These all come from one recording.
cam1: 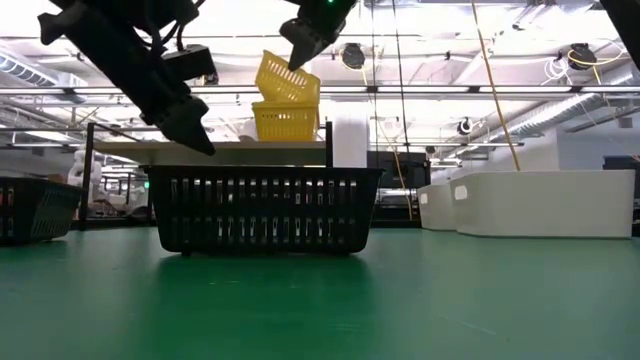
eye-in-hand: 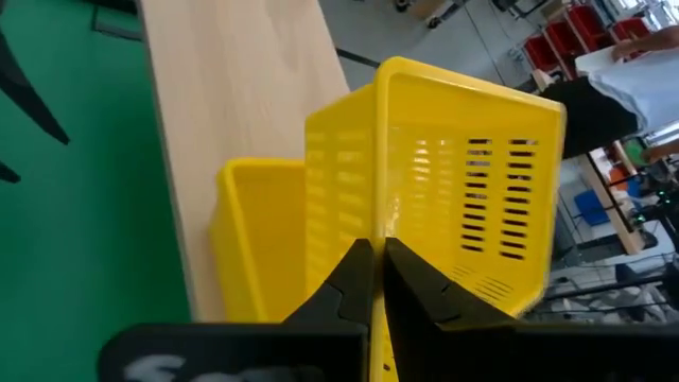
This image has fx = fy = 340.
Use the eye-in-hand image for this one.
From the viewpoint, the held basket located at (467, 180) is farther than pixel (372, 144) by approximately 9.7 centimeters.
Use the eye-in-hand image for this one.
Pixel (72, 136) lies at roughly 30.7 centimeters from the camera.
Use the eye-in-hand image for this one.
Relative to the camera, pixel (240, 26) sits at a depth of 28.8 centimeters.
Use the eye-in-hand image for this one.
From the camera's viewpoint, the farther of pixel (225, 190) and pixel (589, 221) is pixel (589, 221).
